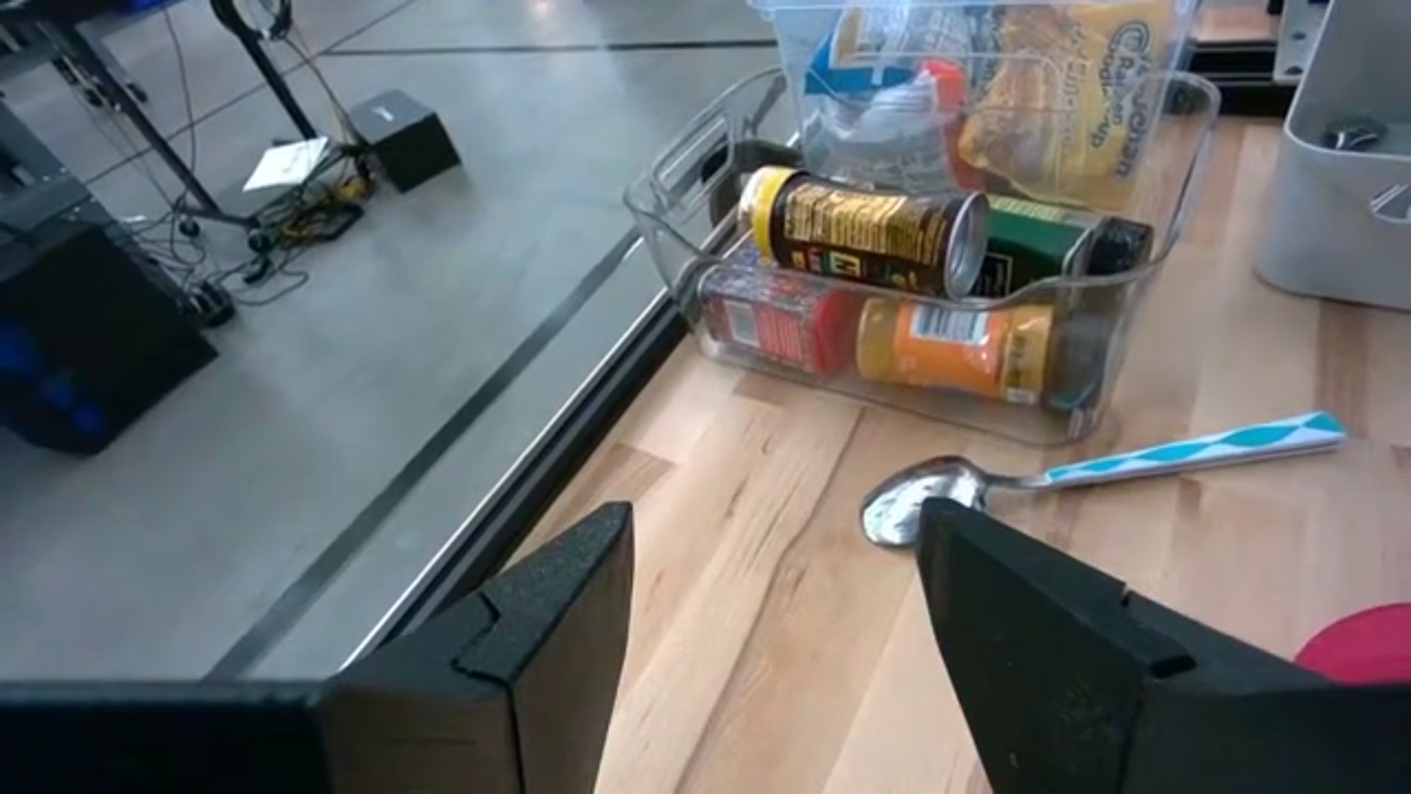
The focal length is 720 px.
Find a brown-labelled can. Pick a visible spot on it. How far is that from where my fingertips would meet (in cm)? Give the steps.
Where the fingertips would meet: at (778, 529), depth ~ 11.0 cm
Brown-labelled can: at (885, 239), depth ~ 33.1 cm
Forward = object depth - fingertip depth = 33.1 - 11.0 = 22.1 cm
Right of the fingertips ~ 7.0 cm
Down from the fingertips ~ -9.6 cm
Straight-line distance = sqrt(forward**2 + right**2 + down**2) = sqrt(22.1**2 + 7.0**2 + (-9.6)**2) = 25.1 cm
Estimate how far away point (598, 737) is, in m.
0.09
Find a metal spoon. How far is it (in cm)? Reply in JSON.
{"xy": [942, 475], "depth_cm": 33.4}
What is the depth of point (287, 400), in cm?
205.7
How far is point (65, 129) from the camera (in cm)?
322.5
